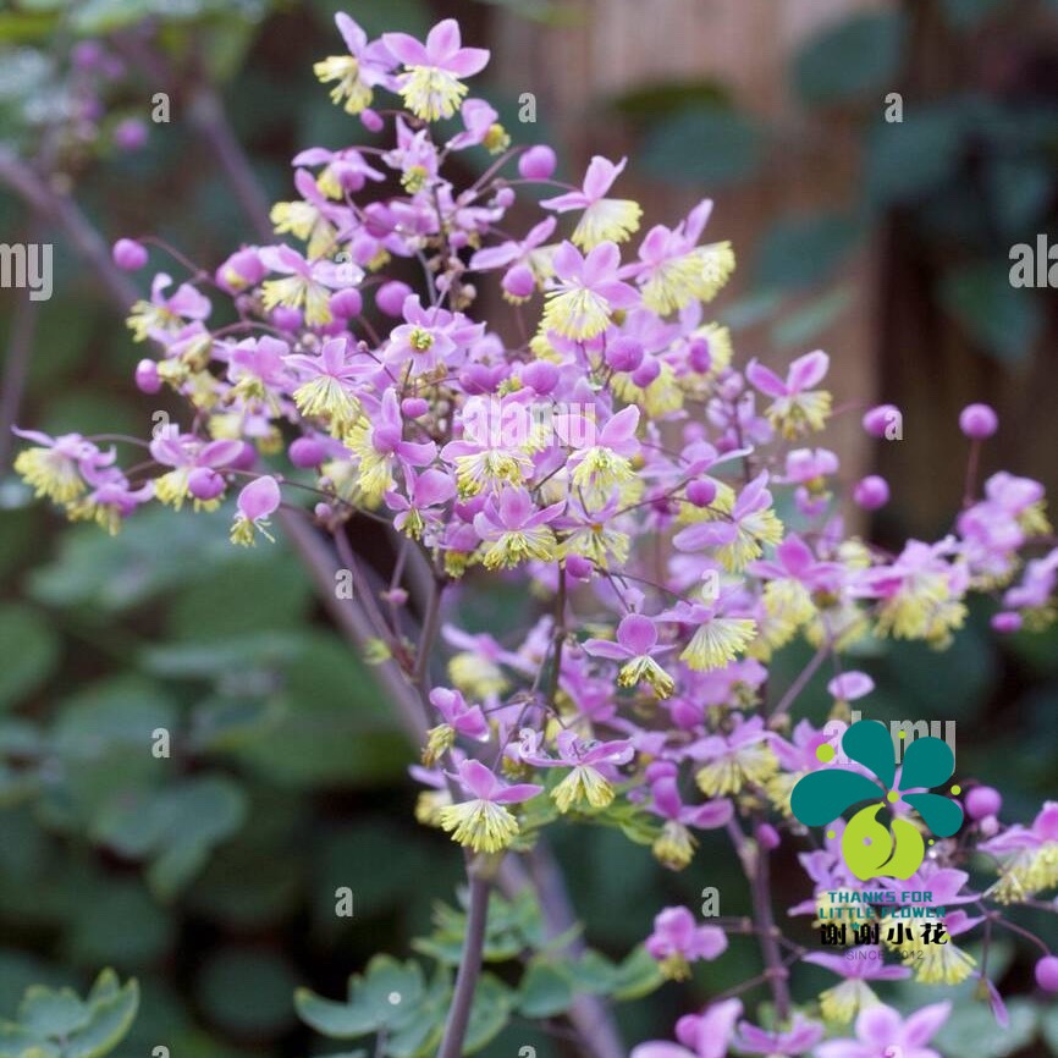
Work out which of the purple flower seen at (435, 69) and the green leaf seen at (368, 1001) is closer to the camera.
the purple flower
Tell me the distance from the viewpoint to the pink flower seen at (683, 941).
about 317 millimetres
At what distance from the camera does the drooping flower seen at (583, 770) appear?
about 285 millimetres
From the camera, how far is the point at (707, 502)?
about 291 millimetres
From the viewpoint of this shot, is the point at (478, 124) under 200 millimetres away?
no
distance from camera to the point at (931, 824)?
about 309 millimetres
Let me know the depth of the point at (320, 198).
about 308 millimetres
